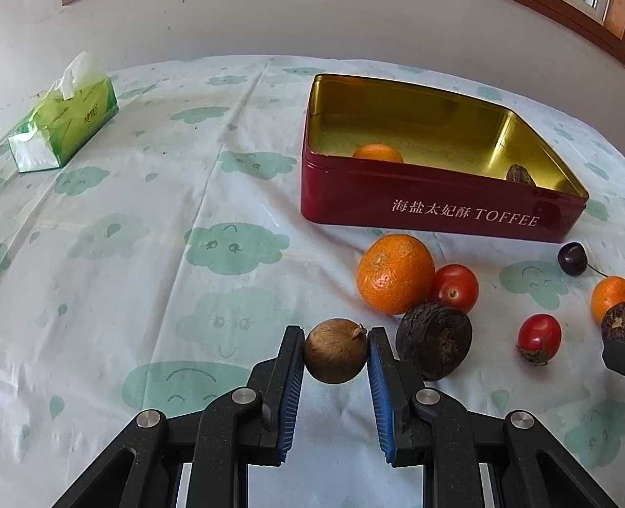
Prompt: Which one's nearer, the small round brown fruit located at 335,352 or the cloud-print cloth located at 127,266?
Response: The small round brown fruit

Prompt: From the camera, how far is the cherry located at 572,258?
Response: ~18.4 centimeters

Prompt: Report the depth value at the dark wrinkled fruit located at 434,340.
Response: ~13.1 centimeters

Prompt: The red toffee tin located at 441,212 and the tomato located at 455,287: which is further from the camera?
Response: The red toffee tin

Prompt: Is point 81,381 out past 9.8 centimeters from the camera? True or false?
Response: True

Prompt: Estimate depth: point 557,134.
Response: ~40.8 centimeters

